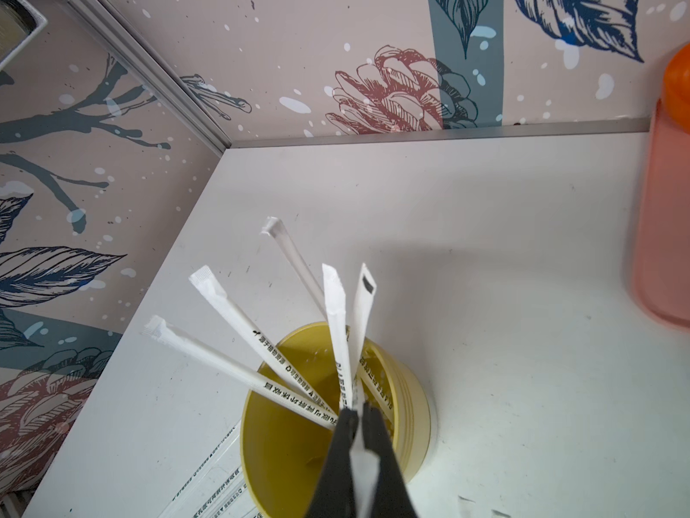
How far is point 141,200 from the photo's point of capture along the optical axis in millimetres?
630

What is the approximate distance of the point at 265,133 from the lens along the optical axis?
26.25 inches

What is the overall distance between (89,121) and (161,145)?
122 mm

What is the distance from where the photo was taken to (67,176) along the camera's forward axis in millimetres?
531

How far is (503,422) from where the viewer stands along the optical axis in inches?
10.60

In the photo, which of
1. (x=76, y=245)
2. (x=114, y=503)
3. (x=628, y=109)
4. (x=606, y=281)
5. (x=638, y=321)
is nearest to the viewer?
(x=638, y=321)

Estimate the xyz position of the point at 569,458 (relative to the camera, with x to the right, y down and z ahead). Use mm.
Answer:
(192, 158, 240)

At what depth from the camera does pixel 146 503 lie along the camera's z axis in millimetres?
401

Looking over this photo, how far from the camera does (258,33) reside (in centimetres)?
46.8

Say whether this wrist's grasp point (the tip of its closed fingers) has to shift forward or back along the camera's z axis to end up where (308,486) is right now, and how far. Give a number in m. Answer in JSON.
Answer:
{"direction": "forward", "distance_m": 0.129}

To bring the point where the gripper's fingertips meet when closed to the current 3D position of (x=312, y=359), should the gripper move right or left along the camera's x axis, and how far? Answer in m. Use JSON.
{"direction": "left", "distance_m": 0.032}

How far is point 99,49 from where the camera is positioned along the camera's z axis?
1.764ft

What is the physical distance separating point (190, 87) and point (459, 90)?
551mm

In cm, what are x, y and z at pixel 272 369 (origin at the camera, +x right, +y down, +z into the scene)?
(-5.4, 7.7, 22.2)

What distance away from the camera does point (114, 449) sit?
46.4 centimetres

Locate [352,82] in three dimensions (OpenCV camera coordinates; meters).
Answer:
(0.014, -0.272, 0.477)

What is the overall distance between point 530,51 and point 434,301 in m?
0.311

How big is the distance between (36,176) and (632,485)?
83.9 centimetres

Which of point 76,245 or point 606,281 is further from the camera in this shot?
point 76,245

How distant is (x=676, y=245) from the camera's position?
26.2 cm

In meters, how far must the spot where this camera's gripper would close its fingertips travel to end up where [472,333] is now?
0.255

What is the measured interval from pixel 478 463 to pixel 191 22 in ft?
2.308

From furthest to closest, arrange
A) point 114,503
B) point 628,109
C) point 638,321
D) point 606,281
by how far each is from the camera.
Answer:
point 114,503 → point 628,109 → point 606,281 → point 638,321

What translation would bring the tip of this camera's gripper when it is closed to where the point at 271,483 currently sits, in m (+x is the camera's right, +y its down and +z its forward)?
(-0.054, 0.093, 0.106)

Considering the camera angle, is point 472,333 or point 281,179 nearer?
point 472,333

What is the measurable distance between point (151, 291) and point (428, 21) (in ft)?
2.100

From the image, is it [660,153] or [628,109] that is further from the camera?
[628,109]
